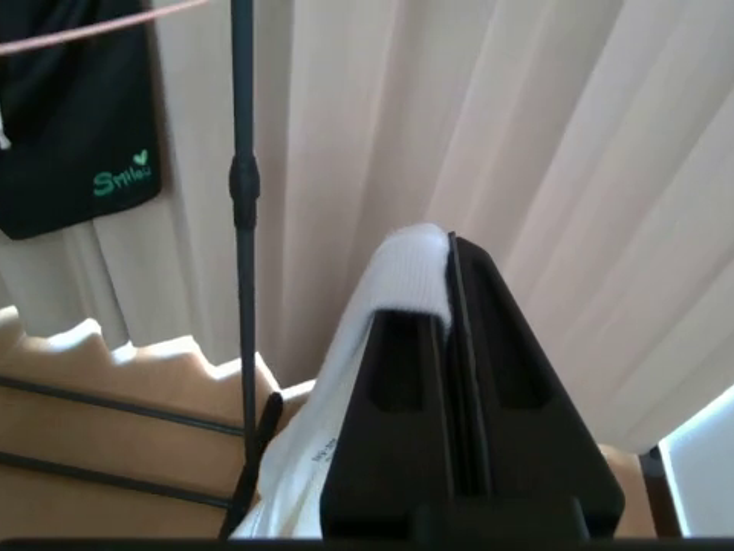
- As seen in the photo, which lies farther from the camera: the spot at <702, 429> or the spot at <204, 126>?
- the spot at <702, 429>
- What distance separates the spot at <211, 72> from the camera?
- ~76.0 cm
- Now find how far the spot at <702, 429> is from the spot at <181, 438>.
- ~124.4 cm
- The spot at <181, 438> or the spot at <158, 227>, farther from camera?
- the spot at <181, 438>
- i need the depth for the spot at <314, 244>
- ~95.3 cm
- If I'm looking through this camera, how far away is the spot at <649, 368>?
- ~104.0 cm
- Please estimate how far the spot at <649, 368> lies from the spot at <314, 244>.
- ~77.4 cm
